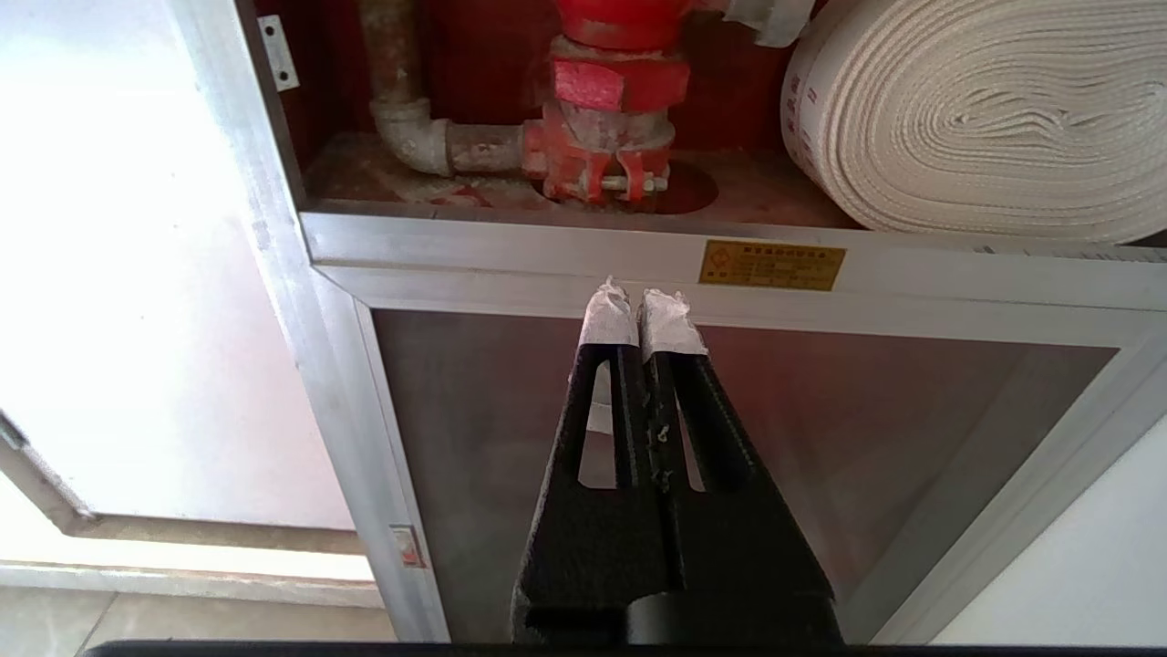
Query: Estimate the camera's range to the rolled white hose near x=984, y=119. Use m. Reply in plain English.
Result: The estimated depth of the rolled white hose near x=984, y=119 from the camera is 0.366 metres.
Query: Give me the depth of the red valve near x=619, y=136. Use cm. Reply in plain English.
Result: The distance between the lens and the red valve near x=619, y=136 is 38.9 centimetres.
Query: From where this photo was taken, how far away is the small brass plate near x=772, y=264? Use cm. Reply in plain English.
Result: From the viewpoint of this photo, the small brass plate near x=772, y=264 is 38.9 centimetres away.
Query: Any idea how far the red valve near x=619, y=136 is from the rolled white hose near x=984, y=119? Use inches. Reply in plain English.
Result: Measured point to point, the red valve near x=619, y=136 and the rolled white hose near x=984, y=119 are 8.9 inches apart.
